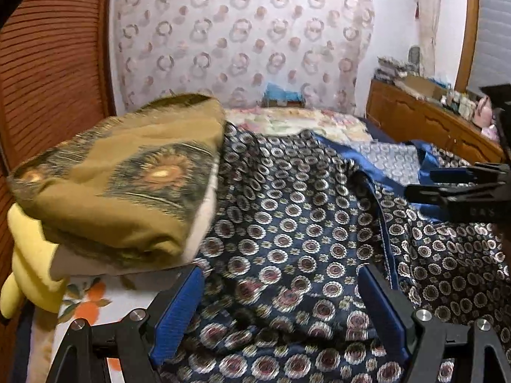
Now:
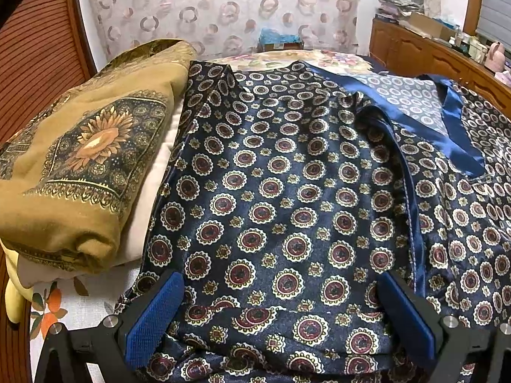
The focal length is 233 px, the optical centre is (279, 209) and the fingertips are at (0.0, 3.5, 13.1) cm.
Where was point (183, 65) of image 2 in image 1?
[220, 124]
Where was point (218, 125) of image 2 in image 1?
[250, 179]
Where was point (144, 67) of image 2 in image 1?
[187, 118]
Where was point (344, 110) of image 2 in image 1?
[340, 174]
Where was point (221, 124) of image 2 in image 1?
[251, 179]
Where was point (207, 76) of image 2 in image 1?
[240, 140]
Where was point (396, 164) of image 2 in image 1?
[375, 210]
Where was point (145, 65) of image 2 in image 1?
[187, 115]
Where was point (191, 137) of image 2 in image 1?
[234, 184]
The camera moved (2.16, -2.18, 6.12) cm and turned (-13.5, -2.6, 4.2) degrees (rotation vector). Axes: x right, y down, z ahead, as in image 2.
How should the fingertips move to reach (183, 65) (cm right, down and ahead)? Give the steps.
Match in image 1: (220, 124)
Lens distortion: too large to triangulate
Estimated depth ≈ 18.0 cm
Right of the camera ≈ -9.3 cm
Down from the camera ≈ -13.9 cm
From the fingertips = (right, down, depth) - fingertips = (-9.3, -13.9, 18.0) - (0.0, 3.5, 13.1) = (-9.3, -17.4, 4.9) cm
Between the fingers? no
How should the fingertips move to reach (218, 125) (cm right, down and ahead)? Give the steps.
Match in image 1: (250, 179)
Lens distortion: too large to triangulate
Estimated depth ≈ 15.6 cm
Right of the camera ≈ -4.4 cm
Down from the camera ≈ -6.1 cm
From the fingertips = (right, down, depth) - fingertips = (-4.4, -6.1, 15.6) - (0.0, 3.5, 13.1) = (-4.4, -9.6, 2.5) cm
Between the fingers? no
